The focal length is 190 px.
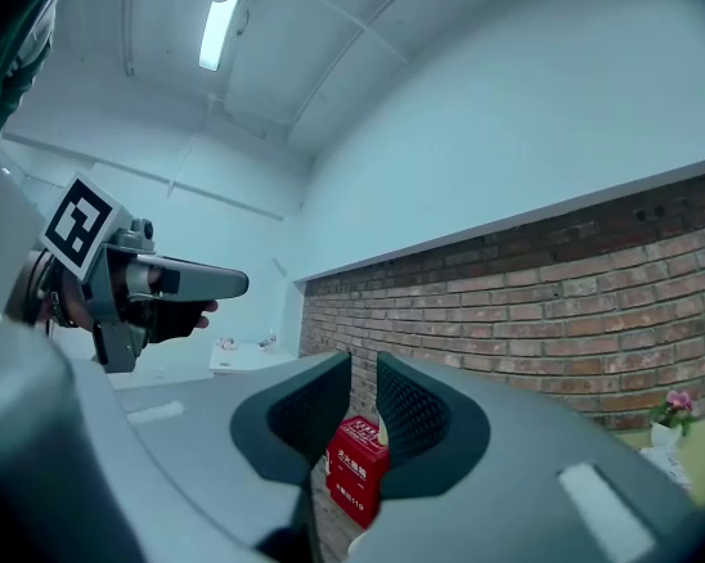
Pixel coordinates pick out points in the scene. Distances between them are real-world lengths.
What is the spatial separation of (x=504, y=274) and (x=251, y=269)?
199.1cm

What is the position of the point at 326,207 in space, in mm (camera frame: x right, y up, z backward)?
(-233, 631, -1586)

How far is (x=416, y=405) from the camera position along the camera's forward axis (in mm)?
77

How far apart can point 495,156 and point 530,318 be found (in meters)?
0.571

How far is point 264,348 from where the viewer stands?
148.7 centimetres

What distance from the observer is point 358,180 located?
4.024ft

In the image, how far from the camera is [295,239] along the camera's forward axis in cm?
210.6

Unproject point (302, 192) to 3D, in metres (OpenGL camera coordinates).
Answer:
(-0.621, 1.082, -2.199)

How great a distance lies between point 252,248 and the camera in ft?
6.068

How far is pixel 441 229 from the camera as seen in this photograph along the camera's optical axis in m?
0.664

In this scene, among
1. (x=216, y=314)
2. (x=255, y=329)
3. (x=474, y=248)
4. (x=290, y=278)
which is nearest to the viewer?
(x=474, y=248)

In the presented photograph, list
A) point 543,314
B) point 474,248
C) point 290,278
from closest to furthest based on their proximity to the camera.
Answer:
point 543,314 → point 474,248 → point 290,278

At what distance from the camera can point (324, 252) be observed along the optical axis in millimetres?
1443

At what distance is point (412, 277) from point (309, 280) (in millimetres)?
1280

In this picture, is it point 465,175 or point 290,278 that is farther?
point 290,278

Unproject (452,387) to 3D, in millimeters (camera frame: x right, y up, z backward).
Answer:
(39, -44, -68)

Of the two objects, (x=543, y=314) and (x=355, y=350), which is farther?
(x=355, y=350)

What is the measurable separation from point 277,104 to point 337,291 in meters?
2.109

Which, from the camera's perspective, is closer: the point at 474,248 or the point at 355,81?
the point at 474,248

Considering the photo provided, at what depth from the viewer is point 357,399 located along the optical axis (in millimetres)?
1103

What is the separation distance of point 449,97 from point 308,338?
80.99 inches

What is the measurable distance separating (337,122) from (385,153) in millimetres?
1240

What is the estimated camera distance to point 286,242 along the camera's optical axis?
205.2 centimetres
